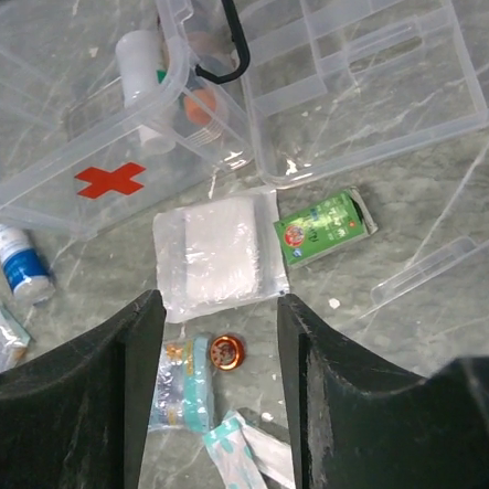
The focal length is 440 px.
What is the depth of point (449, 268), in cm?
27.1
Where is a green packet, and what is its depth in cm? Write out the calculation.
Pixel: (337, 220)
Edges: (282, 247), (366, 208)
Span in the image = √((366 − 282)² + (247 − 208)²) = 93 px
Actual span ≈ 6.2 cm
Depth = focal length × actual span / span in the image = 440 × 6.2 / 93 = 29.3 cm
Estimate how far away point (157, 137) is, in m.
0.279
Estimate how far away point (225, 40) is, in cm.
37.8
